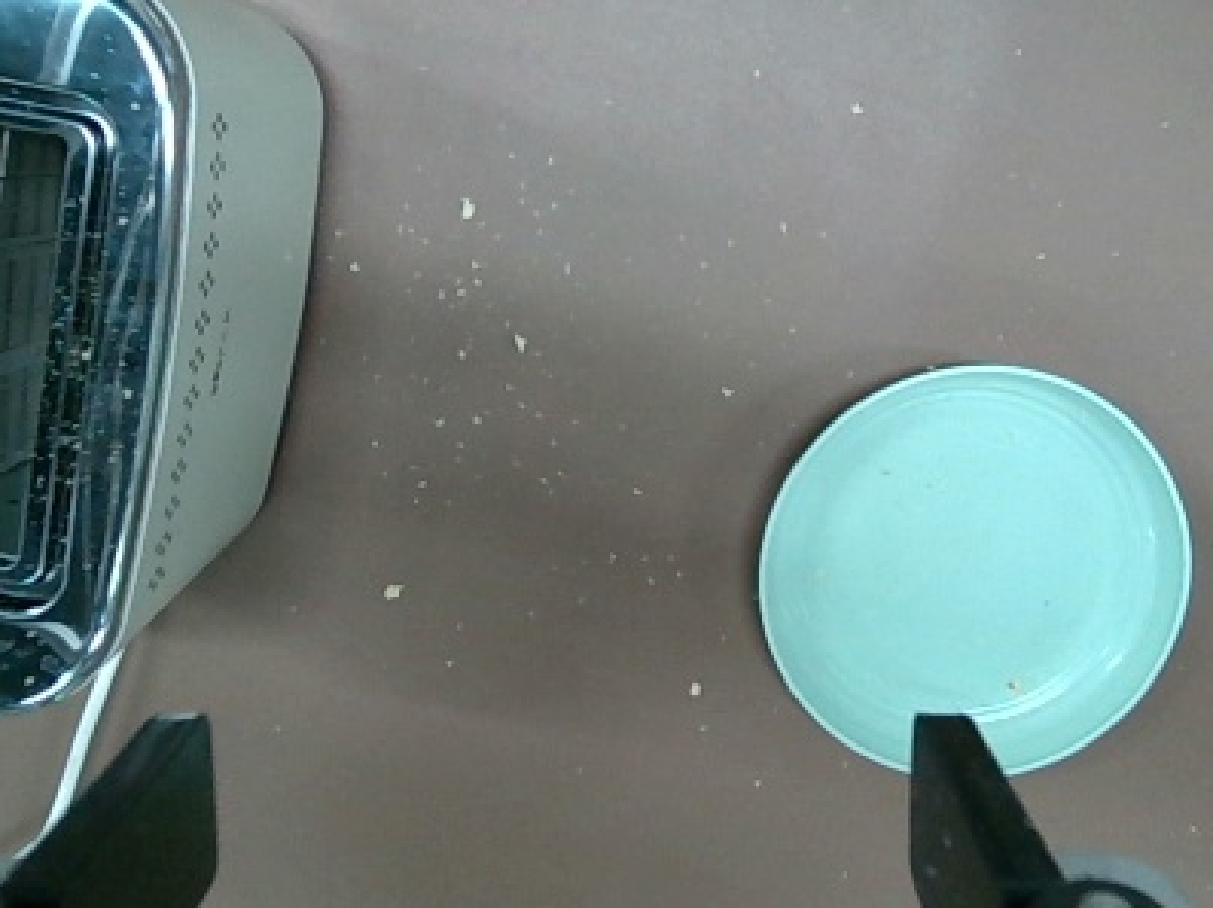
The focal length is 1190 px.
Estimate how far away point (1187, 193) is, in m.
0.540
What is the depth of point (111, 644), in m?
0.380
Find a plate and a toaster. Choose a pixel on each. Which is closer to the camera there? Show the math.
Plate: at (979, 553), depth ≈ 55.6 cm
Toaster: at (99, 126), depth ≈ 35.5 cm
Comparison: 35.5 < 55.6
Answer: toaster
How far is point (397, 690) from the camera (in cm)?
56.6
